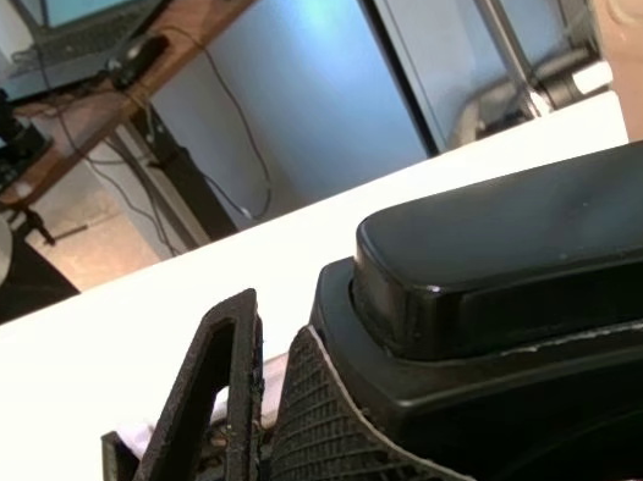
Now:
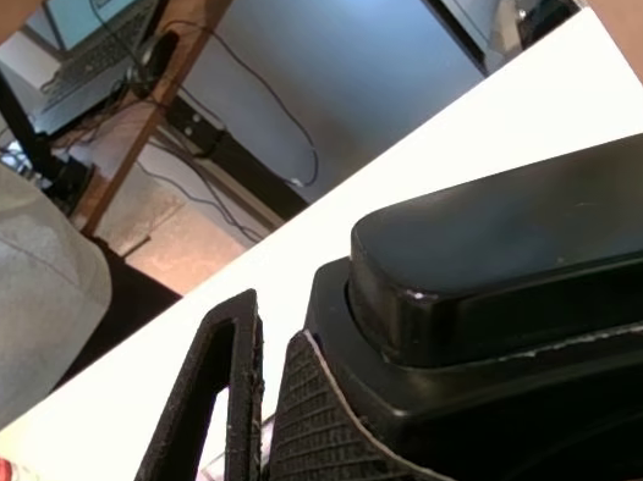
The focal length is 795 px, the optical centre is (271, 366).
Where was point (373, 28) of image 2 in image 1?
[345, 98]
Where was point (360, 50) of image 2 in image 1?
[327, 114]
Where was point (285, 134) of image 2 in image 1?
[236, 172]
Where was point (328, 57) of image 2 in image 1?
[296, 112]
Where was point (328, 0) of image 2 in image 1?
[310, 59]
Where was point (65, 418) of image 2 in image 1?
out of view
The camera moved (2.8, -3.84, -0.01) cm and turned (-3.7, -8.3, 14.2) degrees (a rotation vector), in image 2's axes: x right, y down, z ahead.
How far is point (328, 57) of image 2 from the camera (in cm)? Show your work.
Same point in image 1: (296, 112)
Lens distortion: small
Without the rotation = (296, 112) rotated by (3.7, 8.3, -14.2) degrees = (341, 39)
Parallax in y = 39 - 57 = -18 px
Pixels from centre = 39 - 366 = -327 px
Depth = (focal length * move down - pixels from centre * move ahead) / parallax = (795 * (-3.84) - (-327) * (-0.01)) / (-18) = (-3052.8 - 3.27) / (-18) = -3056.07 / (-18) = 169.8 cm
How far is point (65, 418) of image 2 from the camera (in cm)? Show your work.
Same point in image 1: out of view, so can't triangulate
Estimated depth ~ 67.8 cm
